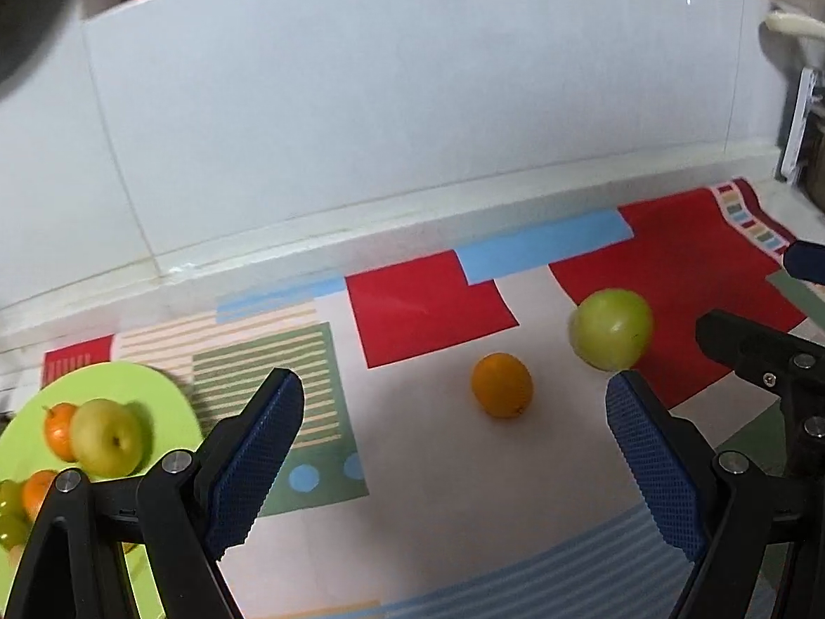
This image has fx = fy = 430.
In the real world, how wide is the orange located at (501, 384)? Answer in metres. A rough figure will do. About 0.03 metres.
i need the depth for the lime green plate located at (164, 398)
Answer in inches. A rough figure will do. About 9 inches.
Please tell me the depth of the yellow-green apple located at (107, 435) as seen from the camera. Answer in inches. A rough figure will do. About 7 inches.
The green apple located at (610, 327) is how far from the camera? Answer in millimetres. About 232 millimetres.
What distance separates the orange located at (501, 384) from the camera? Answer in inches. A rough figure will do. About 9 inches.
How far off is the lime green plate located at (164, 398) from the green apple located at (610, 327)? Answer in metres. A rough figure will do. About 0.28 metres.
